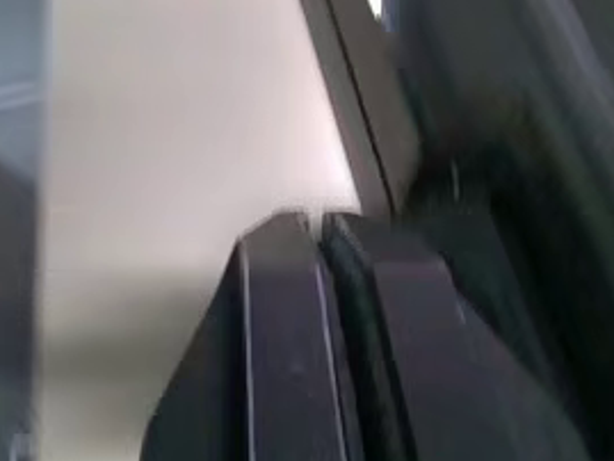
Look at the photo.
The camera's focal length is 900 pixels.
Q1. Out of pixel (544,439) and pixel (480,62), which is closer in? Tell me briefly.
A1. Of the two, pixel (544,439) and pixel (480,62), the one nearest the camera is pixel (544,439).

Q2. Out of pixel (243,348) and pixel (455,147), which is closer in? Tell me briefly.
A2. Of the two, pixel (243,348) and pixel (455,147), the one nearest the camera is pixel (243,348).

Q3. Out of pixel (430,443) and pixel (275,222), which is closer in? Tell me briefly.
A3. Of the two, pixel (430,443) and pixel (275,222), the one nearest the camera is pixel (430,443).

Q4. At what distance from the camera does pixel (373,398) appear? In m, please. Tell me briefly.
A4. In camera coordinates, pixel (373,398) has a depth of 0.066m.

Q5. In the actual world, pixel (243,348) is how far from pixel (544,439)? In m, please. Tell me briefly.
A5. Straight-line distance, pixel (243,348) to pixel (544,439): 0.022m.

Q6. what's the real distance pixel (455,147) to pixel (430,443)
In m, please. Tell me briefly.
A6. Going straight from pixel (455,147) to pixel (430,443) covers 0.044m.

